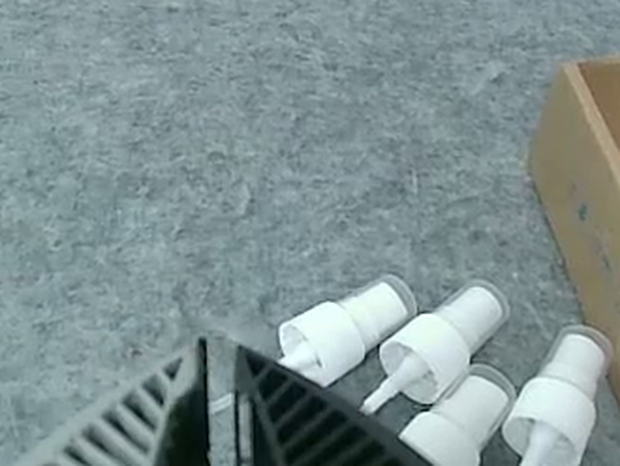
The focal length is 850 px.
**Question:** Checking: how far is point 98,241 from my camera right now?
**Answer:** 35.0 centimetres

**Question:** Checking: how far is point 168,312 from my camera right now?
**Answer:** 33.0 centimetres

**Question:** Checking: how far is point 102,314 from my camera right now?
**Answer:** 32.7 centimetres

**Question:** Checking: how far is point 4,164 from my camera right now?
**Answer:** 37.5 centimetres

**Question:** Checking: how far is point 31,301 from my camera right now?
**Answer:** 32.9 centimetres

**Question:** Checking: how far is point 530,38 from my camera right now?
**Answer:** 45.7 centimetres

